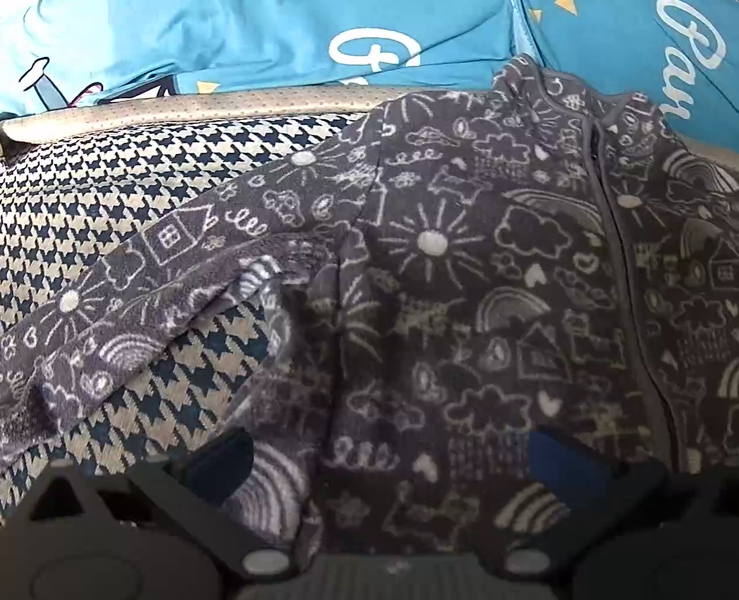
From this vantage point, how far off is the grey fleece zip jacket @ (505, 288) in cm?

Approximately 22.0 cm

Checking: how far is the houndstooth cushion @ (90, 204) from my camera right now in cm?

Approximately 29.2 cm

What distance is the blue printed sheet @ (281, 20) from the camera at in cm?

Approximately 33.1 cm

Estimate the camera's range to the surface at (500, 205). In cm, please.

Approximately 23.4 cm

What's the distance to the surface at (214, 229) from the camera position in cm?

Approximately 26.6 cm

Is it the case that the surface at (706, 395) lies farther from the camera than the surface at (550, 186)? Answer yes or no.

No

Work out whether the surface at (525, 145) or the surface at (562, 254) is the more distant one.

The surface at (525, 145)

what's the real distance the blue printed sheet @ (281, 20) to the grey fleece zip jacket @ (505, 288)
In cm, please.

Approximately 30.8 cm

